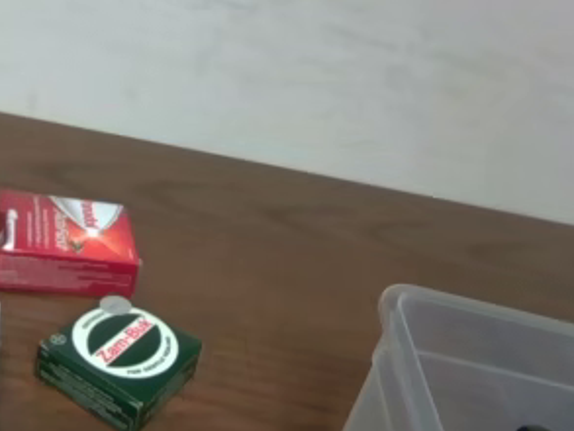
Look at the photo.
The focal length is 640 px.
[request] Say how far pixel (281, 324) is from pixel (2, 130). Measure in millimetres. No need to be exact. Spell it out.
[reply] three hundred six millimetres
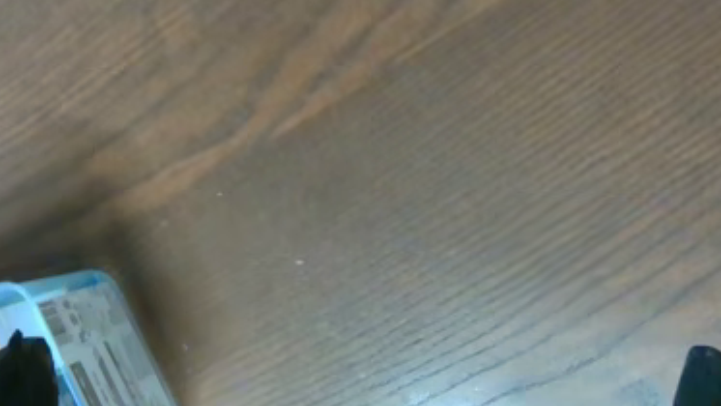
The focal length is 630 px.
[request] Say how far pixel (461, 2) is from pixel (404, 219). Measure in millimetres. No need to be exact. Spell it out.
[reply] one hundred seven millimetres
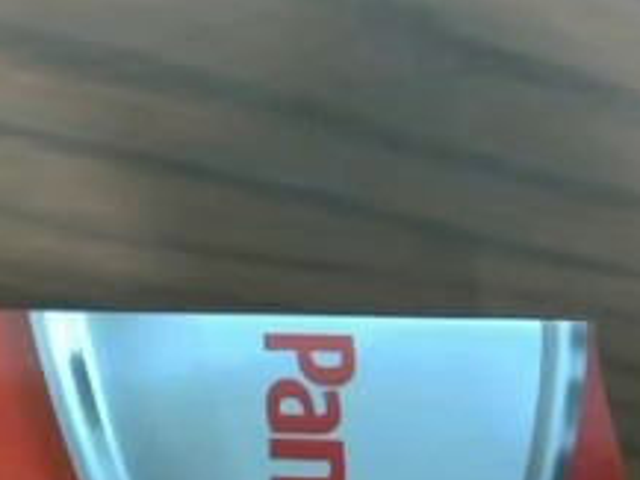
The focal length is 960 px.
[request] Say how far pixel (107, 454) is from pixel (355, 478). Measure in millimetres. No need to be exact. Spell it out.
[reply] twenty-one millimetres
